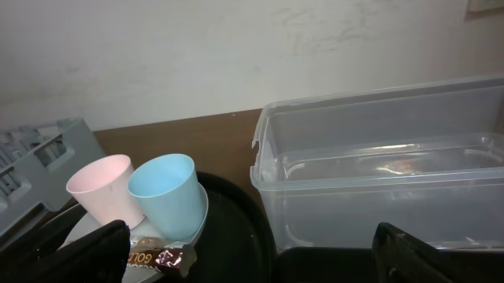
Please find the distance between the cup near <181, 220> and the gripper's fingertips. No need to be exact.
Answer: That's about 20 centimeters.
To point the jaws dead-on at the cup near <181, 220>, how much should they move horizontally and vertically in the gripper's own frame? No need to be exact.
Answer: Shift 7 centimeters to the left and 12 centimeters down.
